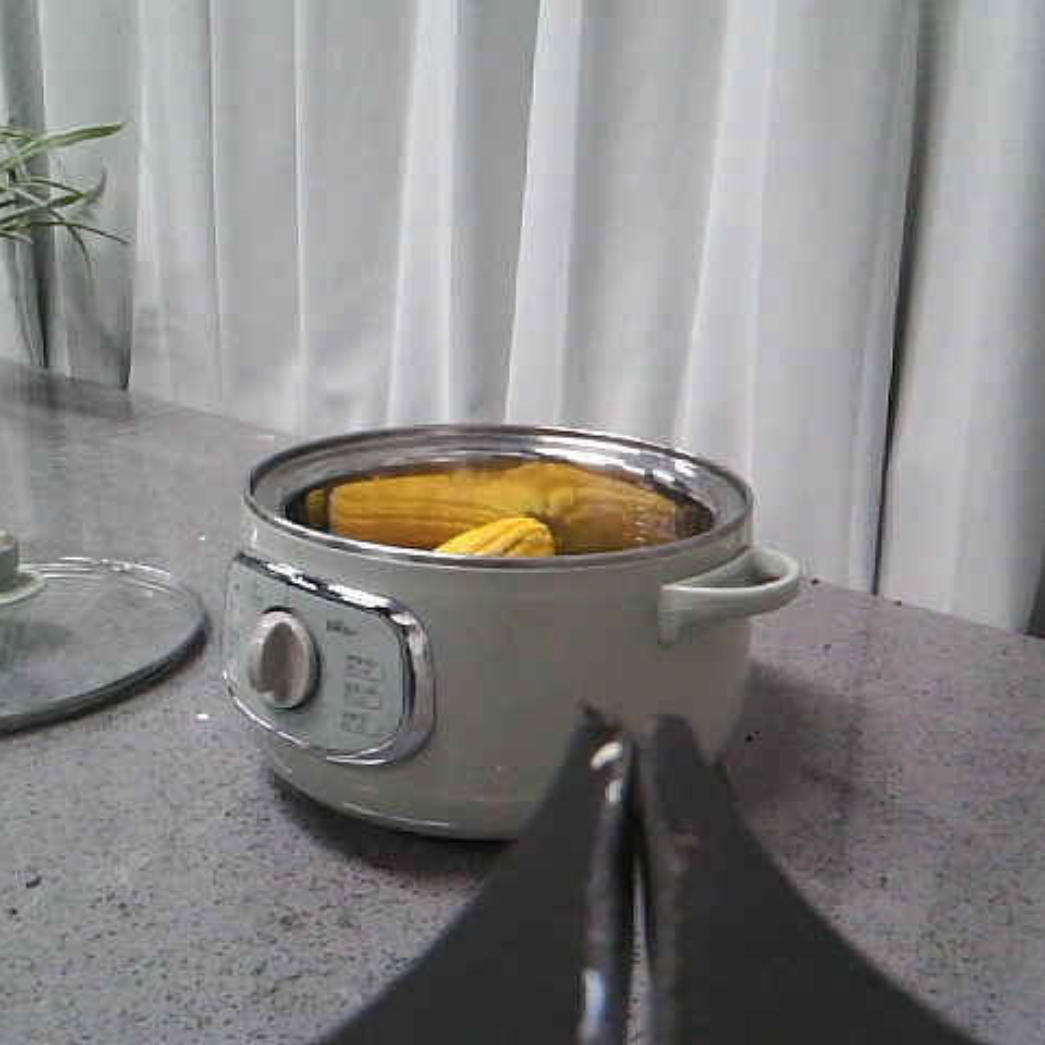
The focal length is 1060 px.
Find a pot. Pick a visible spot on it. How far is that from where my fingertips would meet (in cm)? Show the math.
Where the fingertips would meet: pixel (637, 789), depth: about 11.7 cm
Pot: pixel (412, 684), depth: about 40.8 cm
Forward = object depth - fingertip depth = 40.8 - 11.7 = 29.1 cm
Right of the fingertips: about -8.4 cm
Down from the fingertips: about 3.9 cm
Straight-line distance = sqrt(forward^2 + right^2 + down^2) = sqrt(29.1^2 + (-8.4)^2 + 3.9^2) = 30.5 cm
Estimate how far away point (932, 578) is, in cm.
75.2
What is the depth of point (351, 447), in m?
0.57
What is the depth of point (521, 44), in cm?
91.0
